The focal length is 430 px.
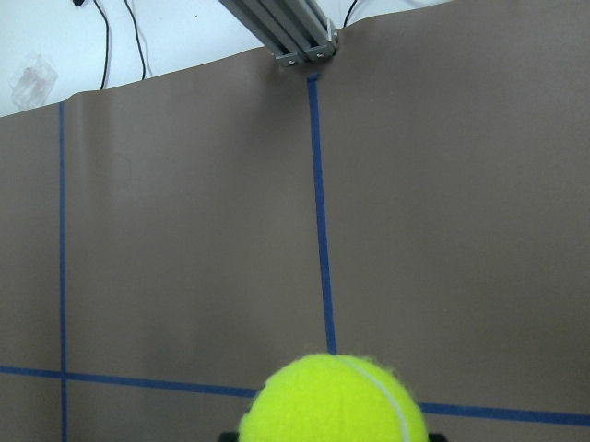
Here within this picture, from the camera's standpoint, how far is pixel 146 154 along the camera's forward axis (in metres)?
0.562

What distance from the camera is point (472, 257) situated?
39.9 centimetres

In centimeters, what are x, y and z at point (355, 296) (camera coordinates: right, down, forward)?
(6.2, 8.0, 44.0)

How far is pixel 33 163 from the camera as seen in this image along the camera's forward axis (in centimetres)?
64.7

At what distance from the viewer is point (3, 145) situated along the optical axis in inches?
26.69

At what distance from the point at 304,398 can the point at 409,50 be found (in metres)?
0.395

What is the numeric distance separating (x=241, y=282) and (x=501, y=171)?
0.296 meters

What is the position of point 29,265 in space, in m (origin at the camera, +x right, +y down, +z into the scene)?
(-0.399, 0.070, 0.637)

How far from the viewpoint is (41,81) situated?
2.635 feet

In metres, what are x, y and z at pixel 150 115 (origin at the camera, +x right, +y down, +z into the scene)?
(-0.191, -0.137, 0.562)

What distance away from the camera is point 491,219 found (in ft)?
1.295

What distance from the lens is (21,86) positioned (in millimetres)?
825

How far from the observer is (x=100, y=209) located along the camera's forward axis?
1.925 feet

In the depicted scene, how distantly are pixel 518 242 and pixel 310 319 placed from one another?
0.218m

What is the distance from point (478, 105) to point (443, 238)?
0.131 meters

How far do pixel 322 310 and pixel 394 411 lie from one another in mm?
324

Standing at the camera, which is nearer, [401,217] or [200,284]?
[401,217]

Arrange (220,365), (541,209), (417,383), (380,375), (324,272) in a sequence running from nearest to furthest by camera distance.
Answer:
1. (380,375)
2. (541,209)
3. (417,383)
4. (324,272)
5. (220,365)

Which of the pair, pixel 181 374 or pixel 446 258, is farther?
pixel 181 374

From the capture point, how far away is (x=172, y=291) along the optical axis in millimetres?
531

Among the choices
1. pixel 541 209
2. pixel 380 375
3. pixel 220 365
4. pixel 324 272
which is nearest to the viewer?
pixel 380 375

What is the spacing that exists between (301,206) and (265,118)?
0.115 metres

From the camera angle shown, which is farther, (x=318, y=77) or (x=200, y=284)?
(x=200, y=284)
